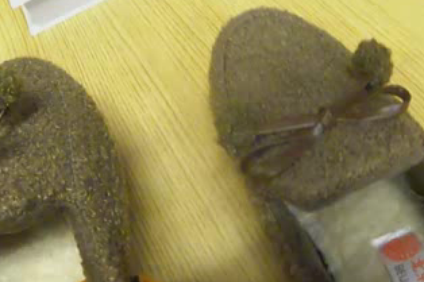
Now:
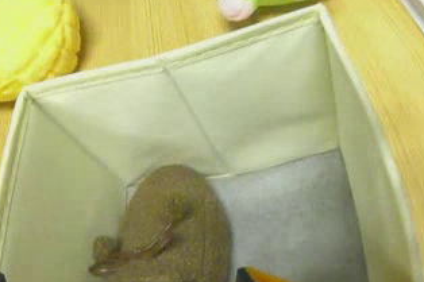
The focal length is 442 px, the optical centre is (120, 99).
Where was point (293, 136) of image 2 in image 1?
out of view
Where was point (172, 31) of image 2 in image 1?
out of view
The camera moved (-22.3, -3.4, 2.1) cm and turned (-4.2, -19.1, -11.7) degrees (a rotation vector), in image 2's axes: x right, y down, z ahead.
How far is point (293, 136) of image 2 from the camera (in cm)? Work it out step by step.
Same point in image 1: out of view, so can't triangulate
Depth by eye ≈ 29.3 cm
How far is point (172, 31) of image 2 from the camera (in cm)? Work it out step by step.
Same point in image 1: out of view, so can't triangulate
Depth by eye ≈ 49.7 cm
